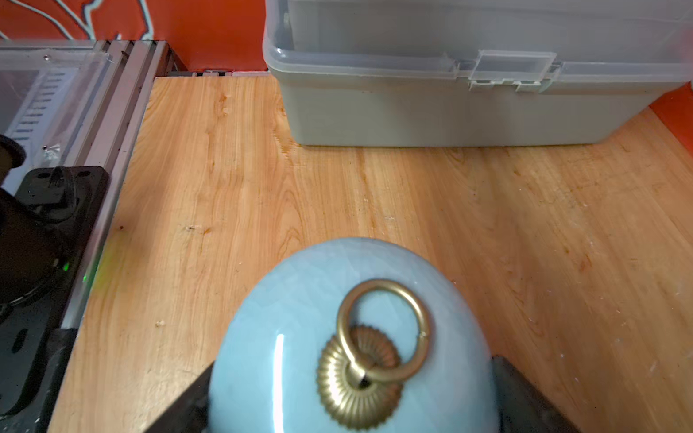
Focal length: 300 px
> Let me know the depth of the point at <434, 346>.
8.0 centimetres
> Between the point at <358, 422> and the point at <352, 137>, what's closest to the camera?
the point at <358, 422>
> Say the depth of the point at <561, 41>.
26.6 centimetres
